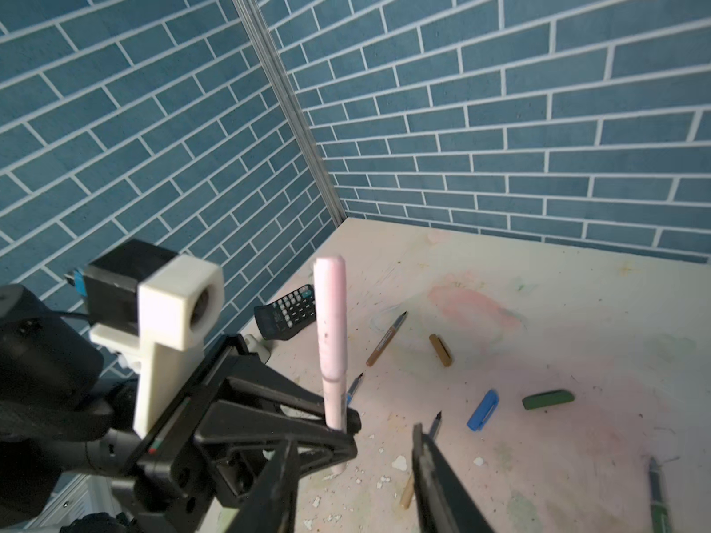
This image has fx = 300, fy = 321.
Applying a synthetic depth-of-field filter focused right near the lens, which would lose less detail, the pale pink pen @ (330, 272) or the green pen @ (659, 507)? The pale pink pen.
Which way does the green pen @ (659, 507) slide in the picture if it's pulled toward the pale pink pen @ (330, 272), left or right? Left.
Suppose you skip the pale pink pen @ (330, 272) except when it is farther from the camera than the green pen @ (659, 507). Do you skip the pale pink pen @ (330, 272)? Yes.
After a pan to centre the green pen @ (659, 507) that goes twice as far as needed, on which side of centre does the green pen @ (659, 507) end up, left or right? Left.
